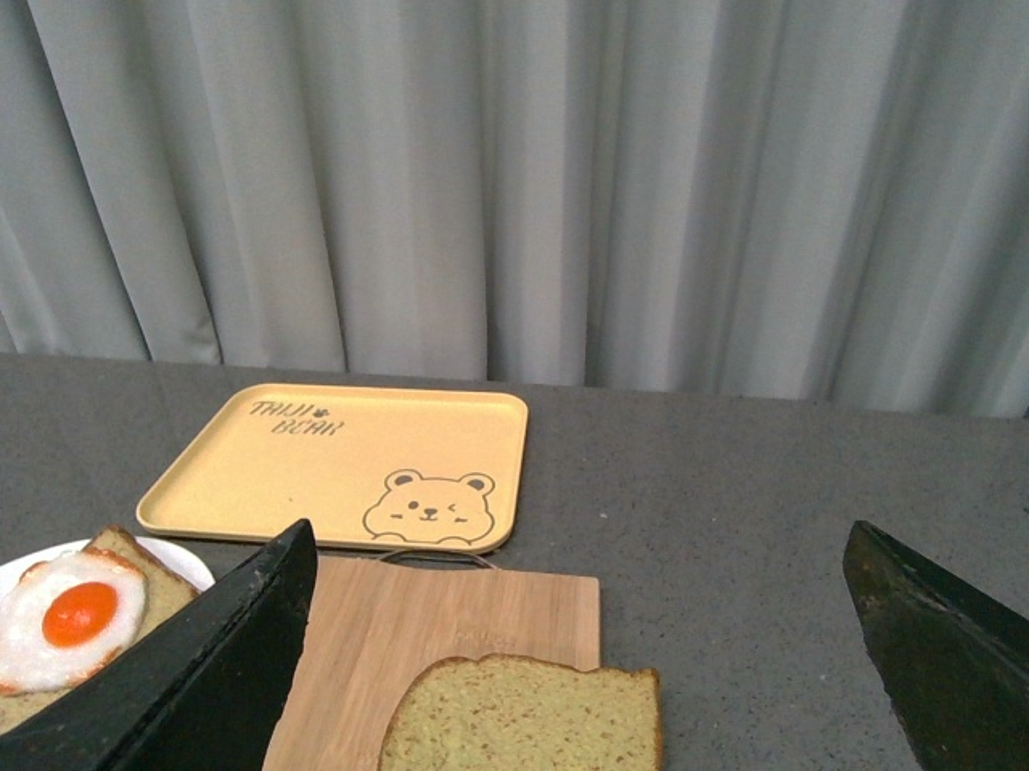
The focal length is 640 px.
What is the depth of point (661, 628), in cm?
43.3
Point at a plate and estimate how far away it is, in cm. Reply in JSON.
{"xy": [195, 566], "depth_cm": 43.9}
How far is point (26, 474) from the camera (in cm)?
58.4
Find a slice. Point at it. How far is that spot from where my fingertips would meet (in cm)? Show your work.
Where the fingertips would meet: pixel (565, 537), depth ~ 10.0 cm
Slice: pixel (499, 710), depth ~ 35.1 cm
Forward = object depth - fingertip depth = 35.1 - 10.0 = 25.1 cm
Right of the fingertips ~ -1.7 cm
Down from the fingertips ~ 15.3 cm
Distance = sqrt(forward**2 + right**2 + down**2) = sqrt(25.1**2 + (-1.7)**2 + 15.3**2) = 29.4 cm
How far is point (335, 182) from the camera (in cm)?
63.6
